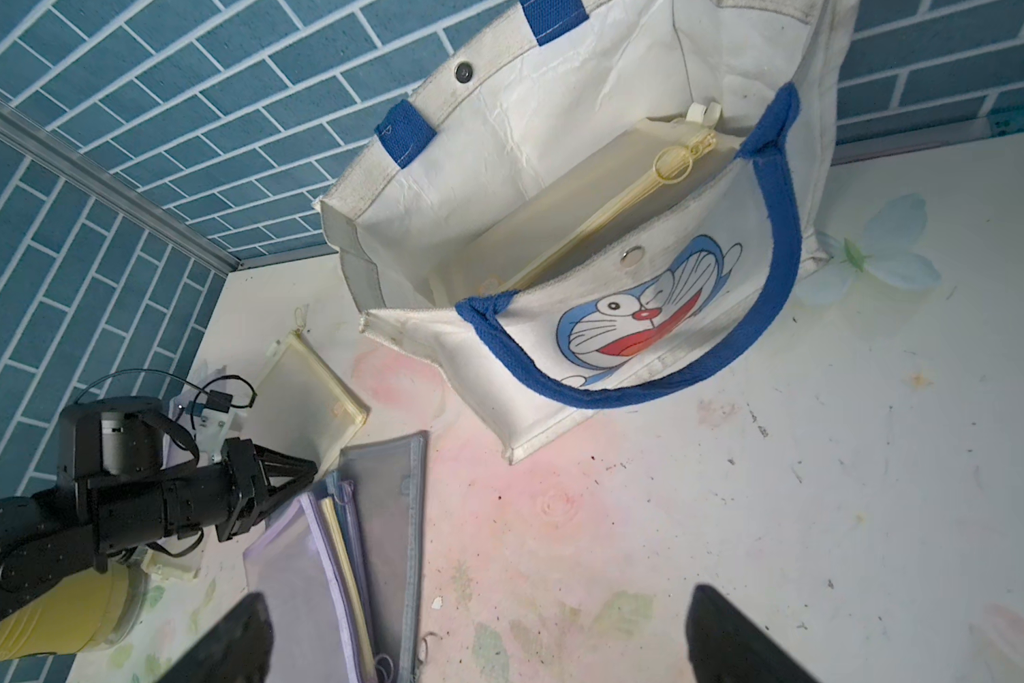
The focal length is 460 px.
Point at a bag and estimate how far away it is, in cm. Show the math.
Pixel: (648, 31)
Endpoints: (504, 13), (772, 318)
Apparent span = sqrt((772 - 504)^2 + (318 - 13)^2) = 406 px
Physical span: about 27.6 cm
Depth = focal length * physical span / apparent span = 460 * 27.6 / 406 = 31.3 cm
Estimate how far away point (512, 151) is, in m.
0.412
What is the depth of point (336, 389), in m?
0.602
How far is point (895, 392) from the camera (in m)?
0.335
